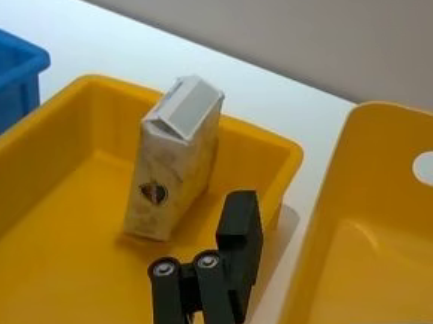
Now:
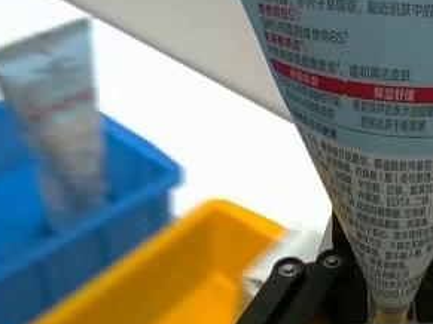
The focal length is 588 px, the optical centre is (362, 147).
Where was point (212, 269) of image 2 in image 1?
[92, 148]
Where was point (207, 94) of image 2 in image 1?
out of view
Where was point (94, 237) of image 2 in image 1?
out of view
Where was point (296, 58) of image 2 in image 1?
moved
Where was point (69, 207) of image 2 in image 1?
out of view
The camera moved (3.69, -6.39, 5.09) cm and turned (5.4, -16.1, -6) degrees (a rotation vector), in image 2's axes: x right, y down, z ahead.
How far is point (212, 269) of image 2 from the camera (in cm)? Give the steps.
Match in image 1: (92, 148)
Lens distortion: small
Corrected for the turn = (92, 148) rotated by (-5.4, 16.1, 6) degrees = (271, 184)
Disparity in y = 184 − 269 = -85 px
Pixels from centre = 184 − 147 = 37 px
Depth = (focal length × move down − pixels from centre × move ahead) ÷ disparity = (588 × (-6.39) − 37 × 5.09) ÷ (-85) = (-3757.32 − 188.33) ÷ (-85) = -3945.65 ÷ (-85) = 46.4 cm
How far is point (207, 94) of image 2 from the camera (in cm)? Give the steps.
Match in image 1: out of view, so can't triangulate
Estimated depth ≈ 68.8 cm
